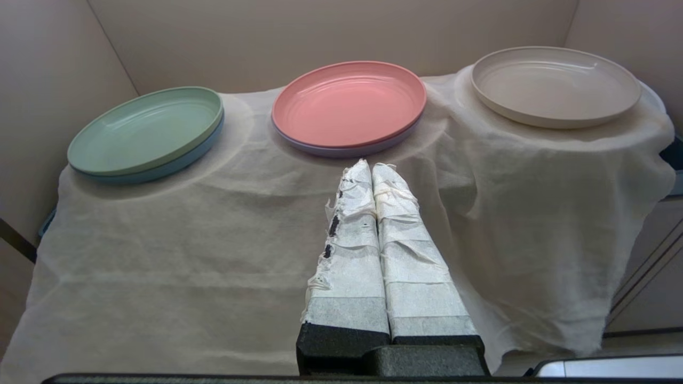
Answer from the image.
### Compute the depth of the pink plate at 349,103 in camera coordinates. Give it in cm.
approximately 47.8 cm

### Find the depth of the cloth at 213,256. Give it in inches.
approximately 14.6 in

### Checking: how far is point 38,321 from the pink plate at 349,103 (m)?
approximately 0.431 m

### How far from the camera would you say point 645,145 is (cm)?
approximately 37.5 cm

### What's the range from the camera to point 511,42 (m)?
approximately 0.628 m

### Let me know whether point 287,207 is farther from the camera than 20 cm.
yes

